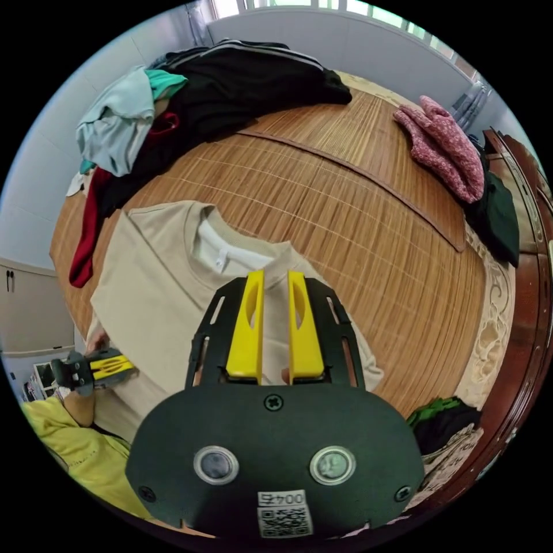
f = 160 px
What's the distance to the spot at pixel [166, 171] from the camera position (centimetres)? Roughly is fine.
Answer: Roughly 29 cm
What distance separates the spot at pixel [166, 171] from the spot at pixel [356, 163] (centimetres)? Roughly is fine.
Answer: Roughly 45 cm
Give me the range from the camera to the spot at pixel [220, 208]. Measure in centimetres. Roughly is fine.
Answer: Roughly 27 cm
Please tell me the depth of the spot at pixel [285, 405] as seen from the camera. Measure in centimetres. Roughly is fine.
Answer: Roughly 4 cm
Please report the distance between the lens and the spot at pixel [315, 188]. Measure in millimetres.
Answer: Roughly 268 mm
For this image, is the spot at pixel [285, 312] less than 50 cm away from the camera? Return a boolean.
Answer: True
